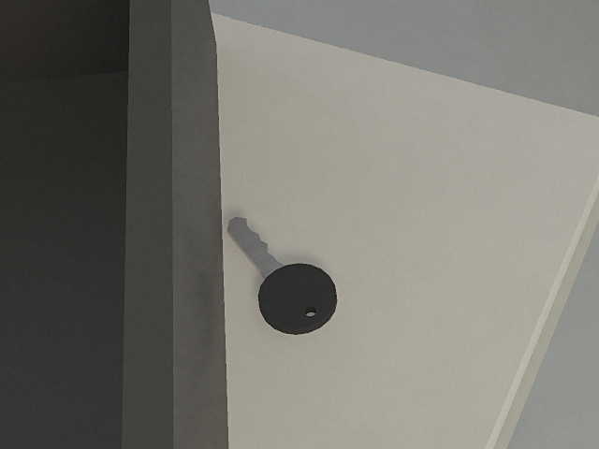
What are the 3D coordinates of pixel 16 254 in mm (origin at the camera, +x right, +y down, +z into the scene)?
(-101, 11, 534)

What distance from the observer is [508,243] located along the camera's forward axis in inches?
20.59

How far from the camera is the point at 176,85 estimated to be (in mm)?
430

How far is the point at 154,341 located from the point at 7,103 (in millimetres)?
237

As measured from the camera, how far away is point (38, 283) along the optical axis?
526 mm

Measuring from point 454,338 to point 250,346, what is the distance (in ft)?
0.225

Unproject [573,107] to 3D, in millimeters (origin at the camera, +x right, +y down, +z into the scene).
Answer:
(303, -130, 1663)

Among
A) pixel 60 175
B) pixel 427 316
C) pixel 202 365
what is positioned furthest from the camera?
pixel 60 175

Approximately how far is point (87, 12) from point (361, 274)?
0.471ft

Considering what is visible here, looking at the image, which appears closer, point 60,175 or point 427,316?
point 427,316

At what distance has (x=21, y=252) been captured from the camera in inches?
21.06

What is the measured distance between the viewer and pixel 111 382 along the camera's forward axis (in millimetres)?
499

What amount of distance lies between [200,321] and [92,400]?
0.078 m

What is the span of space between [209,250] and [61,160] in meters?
0.103

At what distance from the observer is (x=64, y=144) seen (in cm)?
56.3

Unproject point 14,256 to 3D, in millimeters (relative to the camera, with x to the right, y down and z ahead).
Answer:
(-101, 11, 534)

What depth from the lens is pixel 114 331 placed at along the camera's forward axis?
0.511 metres

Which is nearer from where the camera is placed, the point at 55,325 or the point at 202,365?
the point at 202,365

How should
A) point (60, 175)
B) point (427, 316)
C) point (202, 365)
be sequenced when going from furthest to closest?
1. point (60, 175)
2. point (427, 316)
3. point (202, 365)

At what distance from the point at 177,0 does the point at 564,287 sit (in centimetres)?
17.3

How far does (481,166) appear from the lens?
544mm

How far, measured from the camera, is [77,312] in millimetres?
517
